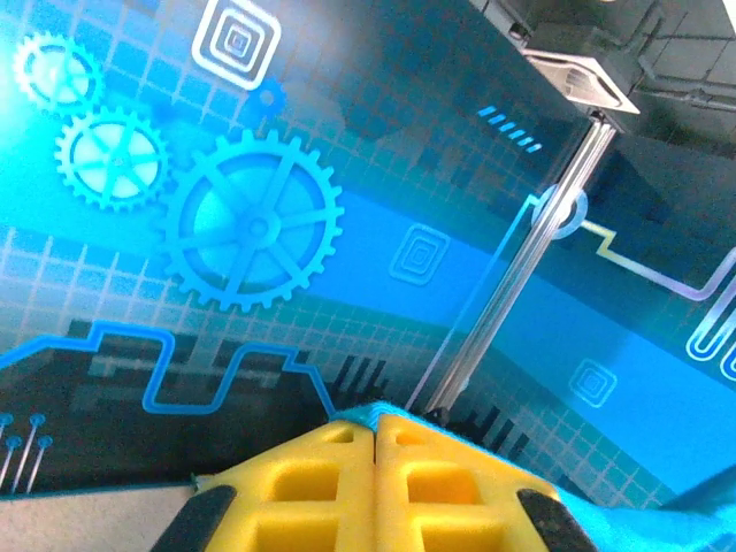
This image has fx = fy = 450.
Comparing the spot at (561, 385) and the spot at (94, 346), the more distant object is the spot at (561, 385).
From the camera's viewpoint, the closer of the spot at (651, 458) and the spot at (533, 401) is the spot at (651, 458).
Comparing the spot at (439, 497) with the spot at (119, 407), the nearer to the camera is the spot at (439, 497).
